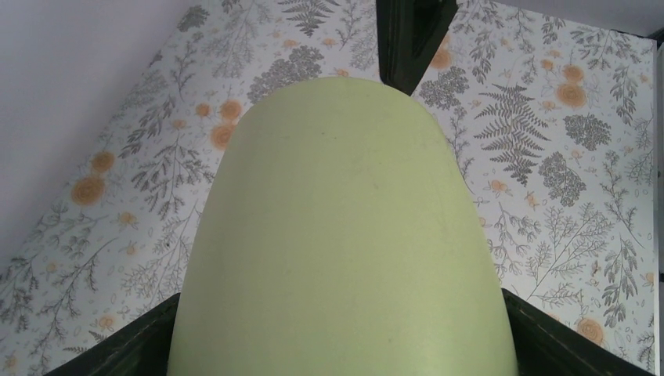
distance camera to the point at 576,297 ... 0.375 meters
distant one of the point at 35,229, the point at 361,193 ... The point at 35,229
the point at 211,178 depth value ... 0.427 meters
